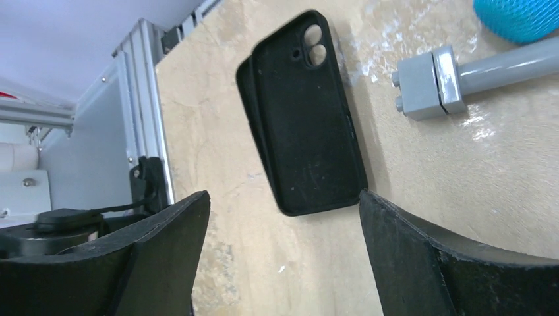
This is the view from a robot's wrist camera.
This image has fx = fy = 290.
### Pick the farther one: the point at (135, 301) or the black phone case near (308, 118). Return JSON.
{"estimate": "black phone case near (308, 118)"}

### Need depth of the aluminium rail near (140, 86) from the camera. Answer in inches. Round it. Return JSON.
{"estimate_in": 16}

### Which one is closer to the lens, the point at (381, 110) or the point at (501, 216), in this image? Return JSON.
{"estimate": "point at (501, 216)"}

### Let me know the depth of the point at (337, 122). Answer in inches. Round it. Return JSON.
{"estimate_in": 8}

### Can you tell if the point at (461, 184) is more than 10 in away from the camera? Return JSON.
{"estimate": false}

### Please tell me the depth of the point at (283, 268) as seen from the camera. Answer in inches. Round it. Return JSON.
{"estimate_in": 10}

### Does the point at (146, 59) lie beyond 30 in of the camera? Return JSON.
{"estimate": false}

